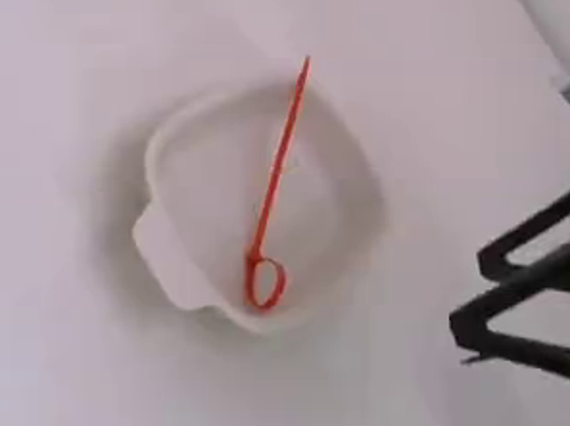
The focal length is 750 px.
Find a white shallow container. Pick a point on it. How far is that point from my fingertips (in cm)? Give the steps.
Where the fingertips would meet: pixel (315, 384), depth ≈ 9.5 cm
White shallow container: pixel (212, 152), depth ≈ 50.6 cm
Ahead = object depth - fingertip depth = 50.6 - 9.5 = 41.1 cm
Right of the fingertips ≈ -6.8 cm
Down from the fingertips ≈ -0.8 cm
Distance = sqrt(ahead^2 + right^2 + down^2) = sqrt(41.1^2 + (-6.8)^2 + (-0.8)^2) = 41.7 cm
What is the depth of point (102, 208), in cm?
43.3
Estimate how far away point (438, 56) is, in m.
0.776
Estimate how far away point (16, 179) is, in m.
0.406
